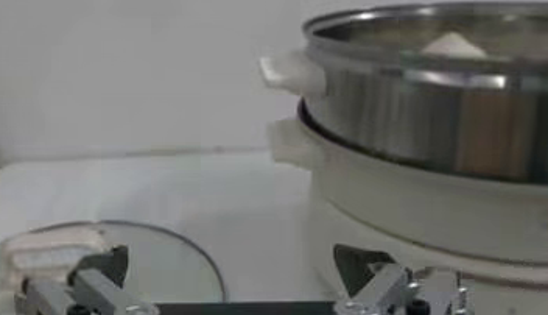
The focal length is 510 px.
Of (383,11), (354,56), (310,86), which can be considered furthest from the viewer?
(383,11)

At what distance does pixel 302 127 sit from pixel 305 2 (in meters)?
0.343

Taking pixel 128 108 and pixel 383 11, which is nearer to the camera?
pixel 383 11

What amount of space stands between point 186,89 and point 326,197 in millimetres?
379

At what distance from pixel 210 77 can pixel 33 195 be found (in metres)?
0.289

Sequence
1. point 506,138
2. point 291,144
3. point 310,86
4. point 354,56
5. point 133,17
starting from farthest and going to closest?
point 133,17 > point 291,144 > point 310,86 > point 354,56 > point 506,138

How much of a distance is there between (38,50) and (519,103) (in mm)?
608

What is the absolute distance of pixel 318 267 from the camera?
1.555ft

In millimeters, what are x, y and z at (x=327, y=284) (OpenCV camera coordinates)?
(45, 111, 466)

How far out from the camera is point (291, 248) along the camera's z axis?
0.529 meters

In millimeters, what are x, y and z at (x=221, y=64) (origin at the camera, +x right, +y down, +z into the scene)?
(-75, -131, 718)

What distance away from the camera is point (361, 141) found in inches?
14.13

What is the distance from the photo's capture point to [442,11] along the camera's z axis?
53.3 centimetres

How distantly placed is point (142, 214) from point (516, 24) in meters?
0.436

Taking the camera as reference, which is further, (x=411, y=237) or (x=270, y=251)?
(x=270, y=251)

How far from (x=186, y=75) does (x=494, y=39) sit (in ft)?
1.276

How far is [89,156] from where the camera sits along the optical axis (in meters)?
0.741

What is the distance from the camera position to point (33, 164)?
715 millimetres

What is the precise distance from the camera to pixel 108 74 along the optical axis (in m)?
0.700

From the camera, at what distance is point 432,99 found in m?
0.312

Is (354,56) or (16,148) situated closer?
(354,56)

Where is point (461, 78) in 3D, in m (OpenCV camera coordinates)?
(0.104, -0.044, 0.300)

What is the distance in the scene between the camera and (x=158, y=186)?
2.145 feet
